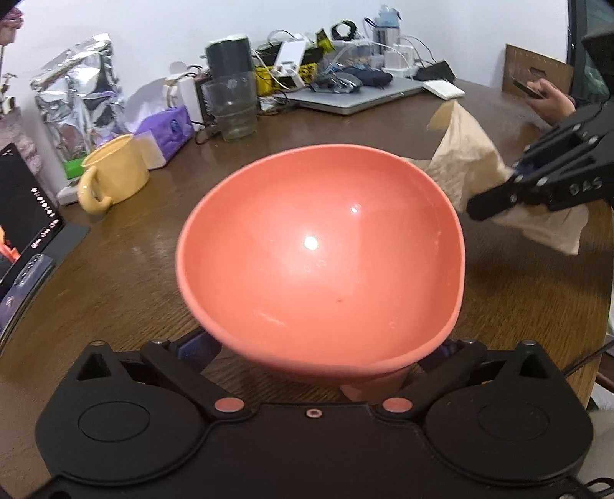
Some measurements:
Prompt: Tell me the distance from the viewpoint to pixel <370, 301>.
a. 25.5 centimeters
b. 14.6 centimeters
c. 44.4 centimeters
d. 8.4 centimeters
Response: b.

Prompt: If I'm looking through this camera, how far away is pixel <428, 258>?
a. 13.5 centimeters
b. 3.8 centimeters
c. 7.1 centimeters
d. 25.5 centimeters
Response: a.

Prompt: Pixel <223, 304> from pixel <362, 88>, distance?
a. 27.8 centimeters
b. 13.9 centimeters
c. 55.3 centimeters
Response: c.

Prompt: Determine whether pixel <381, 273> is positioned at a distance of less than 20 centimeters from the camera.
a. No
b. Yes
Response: b.

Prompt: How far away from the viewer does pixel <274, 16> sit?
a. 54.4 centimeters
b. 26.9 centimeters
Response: a.

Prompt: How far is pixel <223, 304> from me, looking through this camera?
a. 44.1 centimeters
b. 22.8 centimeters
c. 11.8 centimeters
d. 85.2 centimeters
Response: c.

